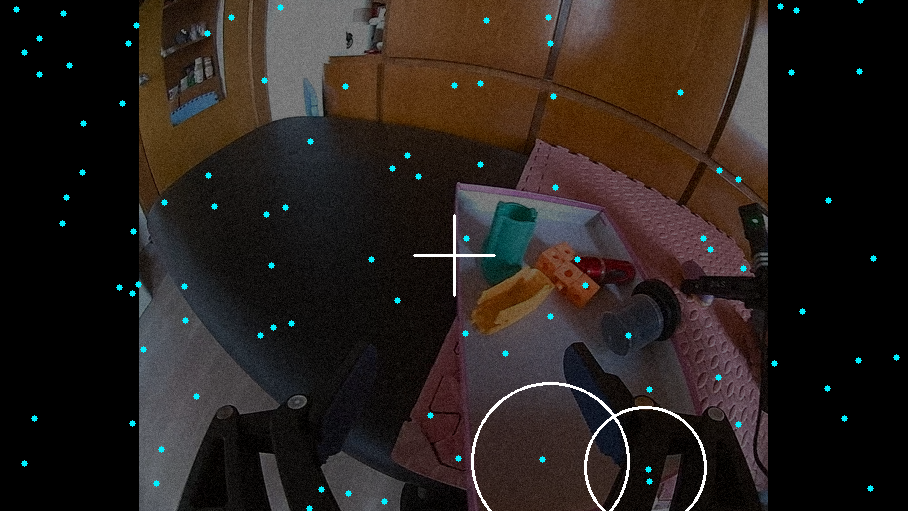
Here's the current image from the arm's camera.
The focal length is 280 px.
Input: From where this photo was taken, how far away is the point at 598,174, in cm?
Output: about 45.9 centimeters
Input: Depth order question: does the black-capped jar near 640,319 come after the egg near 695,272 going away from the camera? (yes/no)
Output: no
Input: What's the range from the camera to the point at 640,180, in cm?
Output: about 49.2 centimeters
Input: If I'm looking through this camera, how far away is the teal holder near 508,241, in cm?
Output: about 22.2 centimeters
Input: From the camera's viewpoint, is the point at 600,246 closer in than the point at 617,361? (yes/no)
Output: no
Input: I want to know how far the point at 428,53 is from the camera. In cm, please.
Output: about 49.2 centimeters
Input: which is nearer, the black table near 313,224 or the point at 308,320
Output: the point at 308,320
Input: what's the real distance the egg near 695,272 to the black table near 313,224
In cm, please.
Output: about 50.0 centimeters
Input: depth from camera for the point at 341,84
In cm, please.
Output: about 62.4 centimeters
